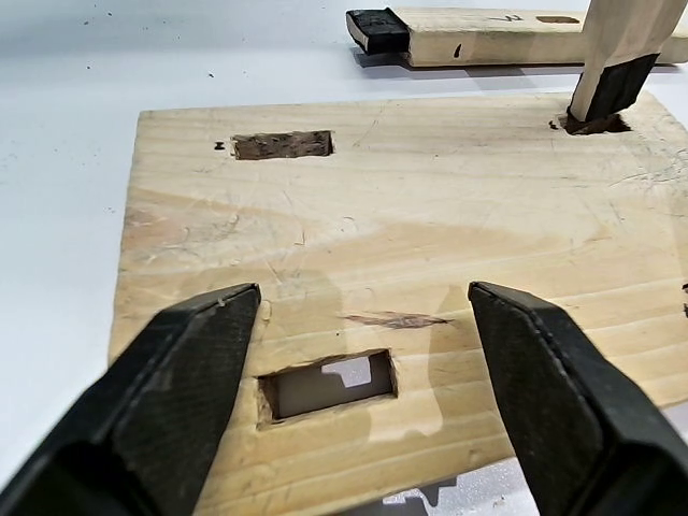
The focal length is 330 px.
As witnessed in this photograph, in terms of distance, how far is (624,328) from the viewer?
0.345 ft

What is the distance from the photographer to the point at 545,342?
2.50 inches

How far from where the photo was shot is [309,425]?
0.086 m

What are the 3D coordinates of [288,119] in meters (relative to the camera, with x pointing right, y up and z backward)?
(-0.029, 0.070, -0.147)

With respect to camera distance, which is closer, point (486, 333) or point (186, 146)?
point (486, 333)

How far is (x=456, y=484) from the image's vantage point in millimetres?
94

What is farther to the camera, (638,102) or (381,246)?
(638,102)

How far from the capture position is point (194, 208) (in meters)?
0.118

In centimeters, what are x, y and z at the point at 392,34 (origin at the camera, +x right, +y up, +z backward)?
(2.3, 14.1, -19.2)

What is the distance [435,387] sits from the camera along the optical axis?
0.306 ft

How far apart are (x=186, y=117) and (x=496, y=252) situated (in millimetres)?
145

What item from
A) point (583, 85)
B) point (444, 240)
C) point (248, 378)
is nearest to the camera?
point (248, 378)

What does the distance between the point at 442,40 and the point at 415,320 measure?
18.2cm

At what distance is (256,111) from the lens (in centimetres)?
15.1

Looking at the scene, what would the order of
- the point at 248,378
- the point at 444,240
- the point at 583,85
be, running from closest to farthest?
the point at 248,378 → the point at 444,240 → the point at 583,85

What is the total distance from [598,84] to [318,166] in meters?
0.137

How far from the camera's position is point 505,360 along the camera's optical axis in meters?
0.080

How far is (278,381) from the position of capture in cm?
9.5

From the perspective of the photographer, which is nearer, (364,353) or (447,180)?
(364,353)

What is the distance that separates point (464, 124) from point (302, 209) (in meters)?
0.091

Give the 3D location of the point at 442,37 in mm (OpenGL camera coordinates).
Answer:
(52, 141, -193)

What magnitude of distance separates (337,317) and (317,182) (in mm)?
57

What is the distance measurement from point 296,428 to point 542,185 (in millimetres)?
130
